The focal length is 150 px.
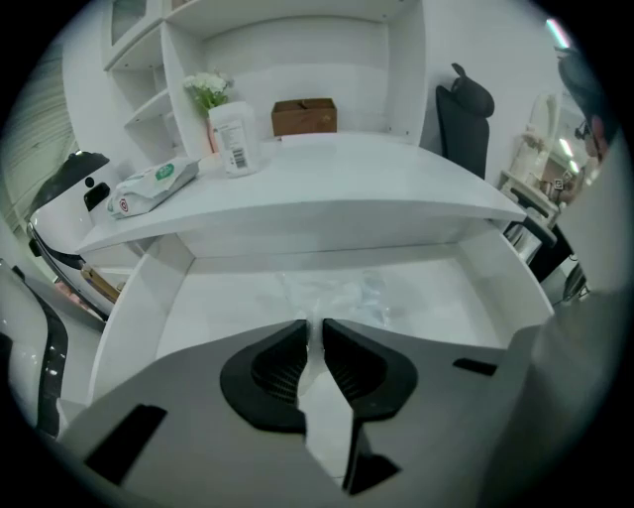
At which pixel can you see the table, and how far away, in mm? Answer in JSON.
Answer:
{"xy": [376, 190], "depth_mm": 121}

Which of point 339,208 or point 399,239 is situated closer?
point 339,208

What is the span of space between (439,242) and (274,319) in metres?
0.298

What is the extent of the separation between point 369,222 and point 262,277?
169mm

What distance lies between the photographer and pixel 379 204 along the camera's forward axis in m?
0.113

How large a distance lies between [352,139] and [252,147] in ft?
0.982

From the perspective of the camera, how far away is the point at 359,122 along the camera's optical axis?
0.476 m

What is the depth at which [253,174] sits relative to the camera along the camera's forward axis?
0.527 feet

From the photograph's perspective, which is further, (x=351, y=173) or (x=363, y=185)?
(x=351, y=173)

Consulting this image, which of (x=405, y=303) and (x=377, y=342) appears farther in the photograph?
(x=405, y=303)

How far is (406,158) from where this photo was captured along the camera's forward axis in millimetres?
217

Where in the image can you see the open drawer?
(140, 299)

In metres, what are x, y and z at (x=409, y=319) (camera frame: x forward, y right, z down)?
(0.158, 0.115, 0.085)

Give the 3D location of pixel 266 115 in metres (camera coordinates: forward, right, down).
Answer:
(0.445, -0.191, -0.526)

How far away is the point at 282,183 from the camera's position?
0.135 m

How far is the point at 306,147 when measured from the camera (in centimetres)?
25.1

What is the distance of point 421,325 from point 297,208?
0.195 m

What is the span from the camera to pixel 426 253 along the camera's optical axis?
21.9 centimetres

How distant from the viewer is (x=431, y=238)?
219mm
